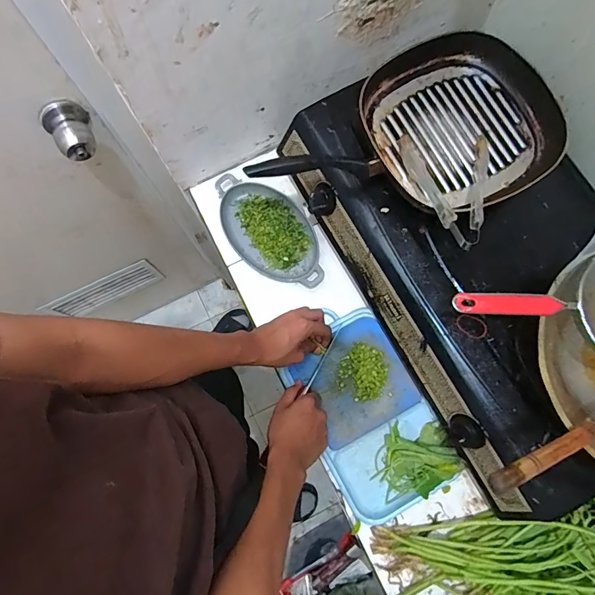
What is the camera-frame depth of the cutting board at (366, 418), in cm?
64.9
